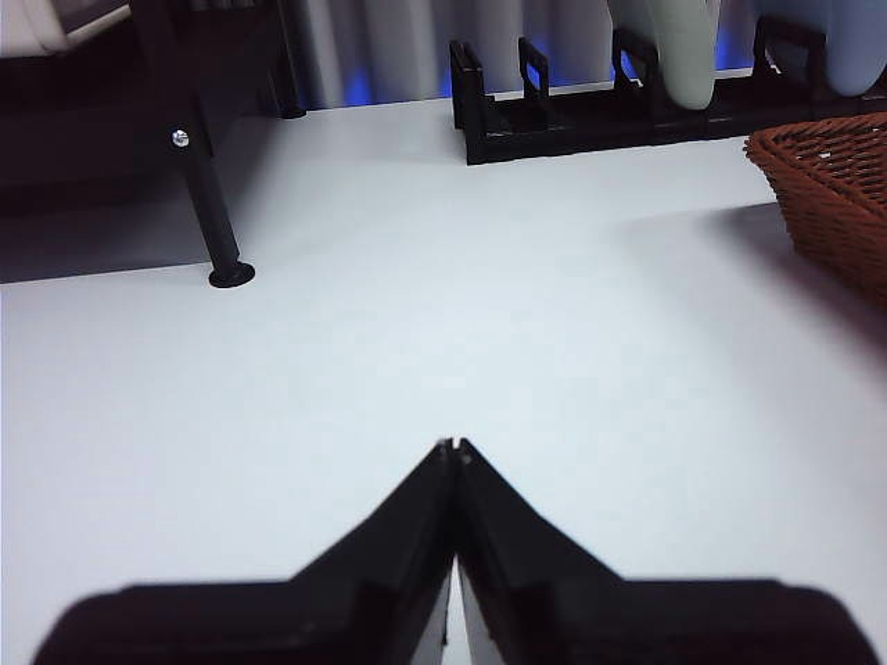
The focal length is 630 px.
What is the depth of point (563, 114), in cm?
58.0
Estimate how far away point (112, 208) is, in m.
0.510
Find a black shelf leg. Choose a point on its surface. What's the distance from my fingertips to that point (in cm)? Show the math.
Where the fingertips would meet: pixel (453, 460), depth ≈ 13.3 cm
Black shelf leg: pixel (232, 273), depth ≈ 39.2 cm
Ahead = object depth - fingertip depth = 39.2 - 13.3 = 25.9 cm
Right of the fingertips ≈ -13.8 cm
Down from the fingertips ≈ -6.4 cm
Straight-line distance = sqrt(ahead^2 + right^2 + down^2) = sqrt(25.9^2 + (-13.8)^2 + (-6.4)^2) = 30.0 cm
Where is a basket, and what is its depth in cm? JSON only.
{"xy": [846, 186], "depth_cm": 30.2}
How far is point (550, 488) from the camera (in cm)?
25.0
